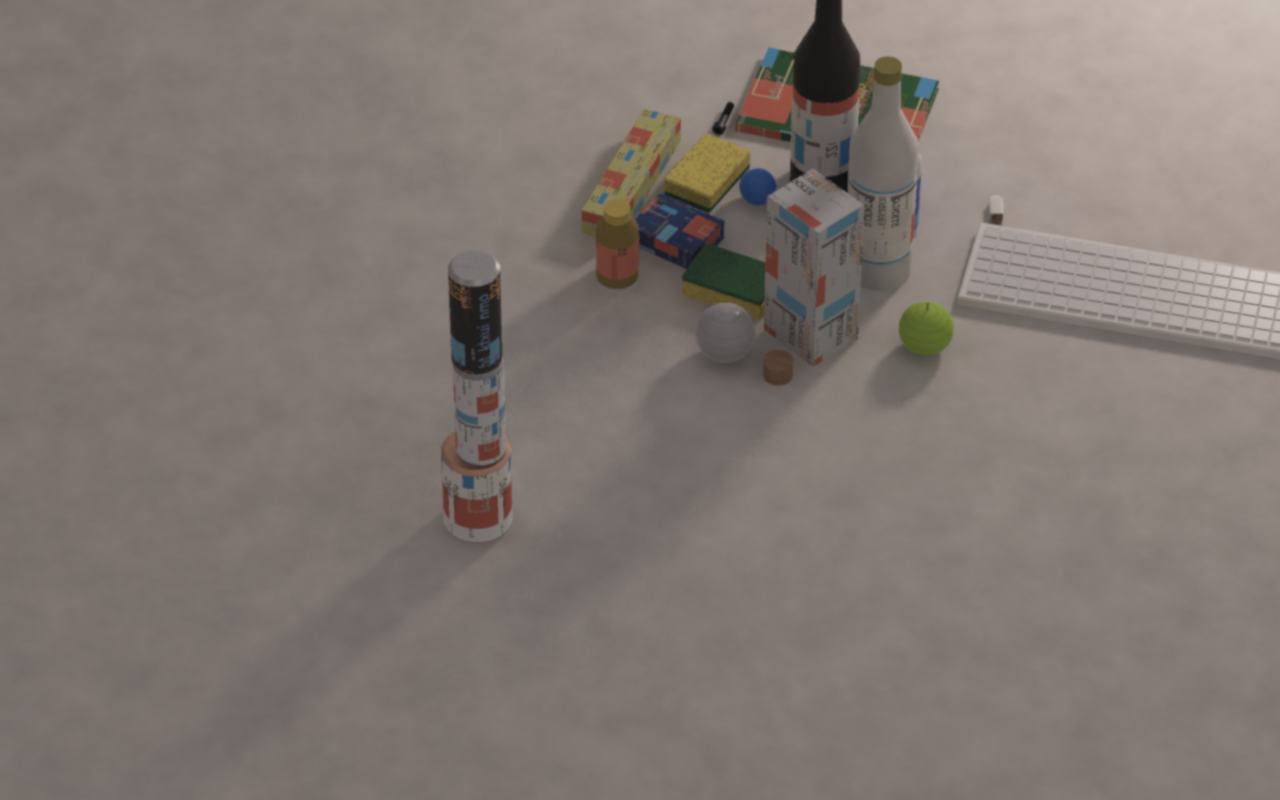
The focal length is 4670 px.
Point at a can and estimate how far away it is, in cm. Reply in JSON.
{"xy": [480, 416], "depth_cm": 485.6}
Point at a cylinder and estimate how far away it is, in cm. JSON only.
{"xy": [778, 367], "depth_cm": 514.4}
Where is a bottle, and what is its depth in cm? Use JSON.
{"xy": [617, 246], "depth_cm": 522.2}
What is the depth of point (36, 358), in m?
5.19
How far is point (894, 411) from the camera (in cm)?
512.8
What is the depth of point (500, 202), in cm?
537.2
